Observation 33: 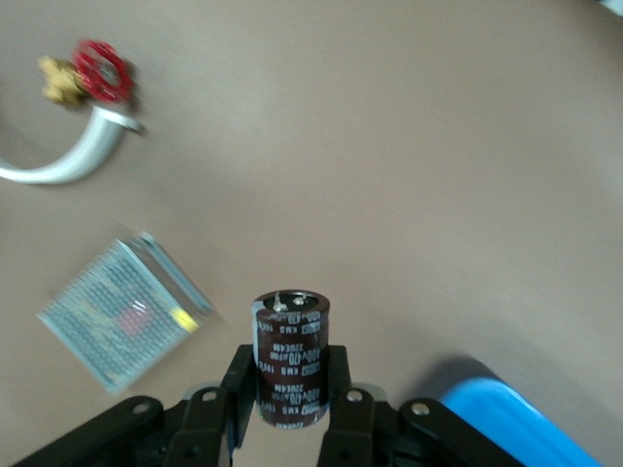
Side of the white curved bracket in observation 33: left.
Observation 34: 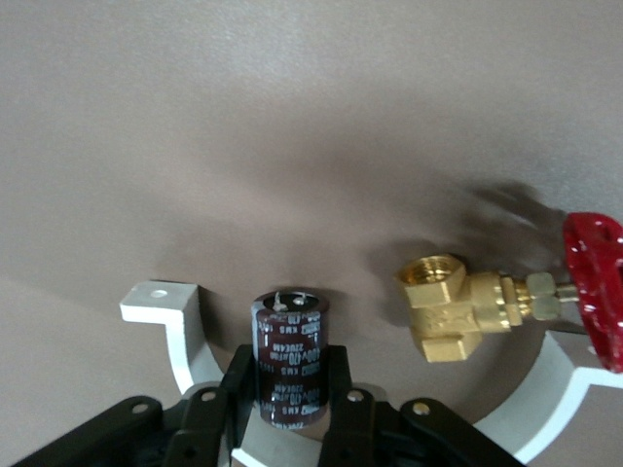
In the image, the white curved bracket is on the right.
